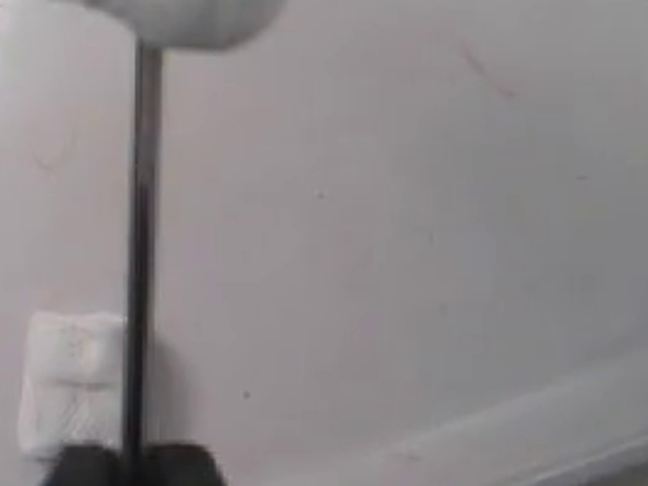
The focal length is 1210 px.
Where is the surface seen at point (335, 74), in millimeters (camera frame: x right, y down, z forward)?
(2, -35, 251)

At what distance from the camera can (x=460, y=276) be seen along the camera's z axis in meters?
0.244

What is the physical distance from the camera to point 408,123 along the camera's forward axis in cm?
24.9

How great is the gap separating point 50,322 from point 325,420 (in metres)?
0.059

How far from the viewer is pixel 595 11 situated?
252mm

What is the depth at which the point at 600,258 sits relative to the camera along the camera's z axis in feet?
0.799

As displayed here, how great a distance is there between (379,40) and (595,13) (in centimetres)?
4.2

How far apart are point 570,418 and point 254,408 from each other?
0.193 feet

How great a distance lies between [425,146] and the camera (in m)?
0.248

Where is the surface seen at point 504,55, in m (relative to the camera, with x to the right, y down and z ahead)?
(0.036, -0.038, 0.251)

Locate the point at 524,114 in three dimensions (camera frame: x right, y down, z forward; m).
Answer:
(0.039, -0.026, 0.249)

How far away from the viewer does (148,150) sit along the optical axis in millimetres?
248

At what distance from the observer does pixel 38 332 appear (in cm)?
24.3

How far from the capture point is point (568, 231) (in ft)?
0.803

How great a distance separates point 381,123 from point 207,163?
0.036 metres

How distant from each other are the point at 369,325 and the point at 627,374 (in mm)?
48

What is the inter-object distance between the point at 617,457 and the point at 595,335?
0.077ft

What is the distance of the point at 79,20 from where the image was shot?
255mm
